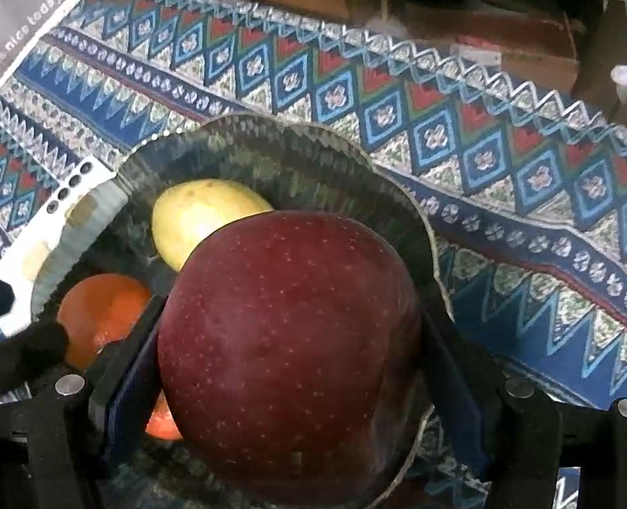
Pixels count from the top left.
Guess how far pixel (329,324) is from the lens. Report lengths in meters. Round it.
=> 0.07 meters
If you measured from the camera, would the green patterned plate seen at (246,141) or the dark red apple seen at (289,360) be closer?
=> The dark red apple
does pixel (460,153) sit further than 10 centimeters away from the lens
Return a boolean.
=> True
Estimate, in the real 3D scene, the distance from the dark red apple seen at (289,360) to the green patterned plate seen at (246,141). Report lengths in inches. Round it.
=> 9 inches
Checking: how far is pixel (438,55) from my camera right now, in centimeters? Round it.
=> 25 centimeters
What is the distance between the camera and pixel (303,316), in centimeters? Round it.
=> 7 centimeters
